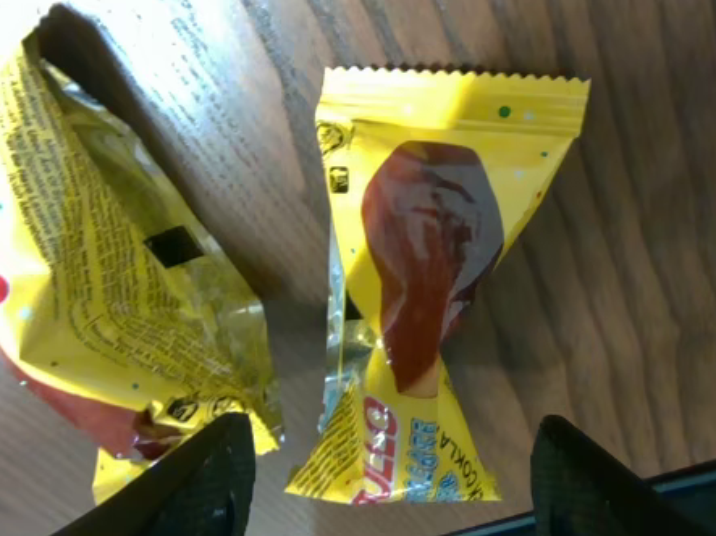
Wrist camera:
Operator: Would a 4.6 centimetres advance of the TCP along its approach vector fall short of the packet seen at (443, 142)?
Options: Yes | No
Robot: No
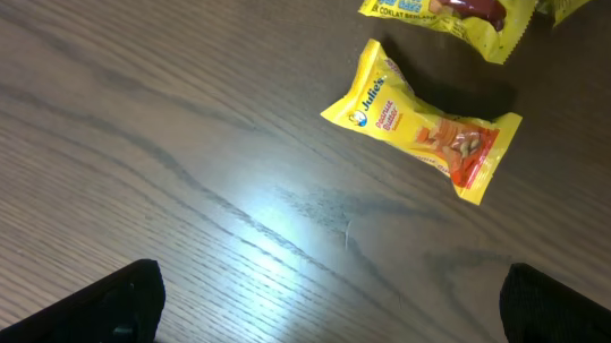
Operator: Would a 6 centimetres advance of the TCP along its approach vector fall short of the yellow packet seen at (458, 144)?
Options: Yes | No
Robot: Yes
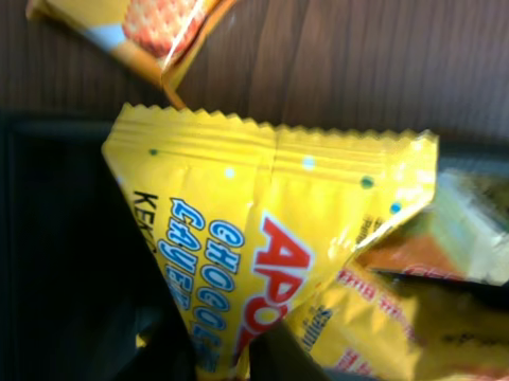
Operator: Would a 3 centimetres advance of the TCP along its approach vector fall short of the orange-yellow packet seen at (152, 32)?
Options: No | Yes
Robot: Yes
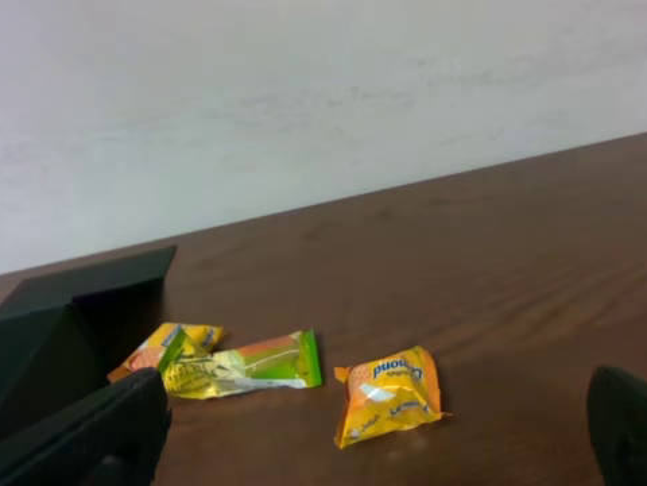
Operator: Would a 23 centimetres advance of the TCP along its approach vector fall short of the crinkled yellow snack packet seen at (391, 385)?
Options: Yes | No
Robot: No
